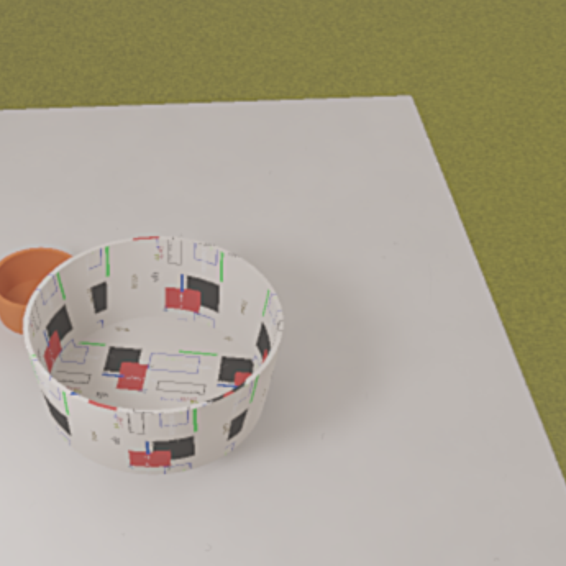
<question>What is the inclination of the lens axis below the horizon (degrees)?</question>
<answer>41°</answer>
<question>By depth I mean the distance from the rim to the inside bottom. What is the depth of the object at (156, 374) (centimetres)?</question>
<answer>8.0 centimetres</answer>
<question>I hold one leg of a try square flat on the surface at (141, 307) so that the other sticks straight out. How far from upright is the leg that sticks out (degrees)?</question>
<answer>81°</answer>
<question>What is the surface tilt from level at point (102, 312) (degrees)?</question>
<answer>81°</answer>
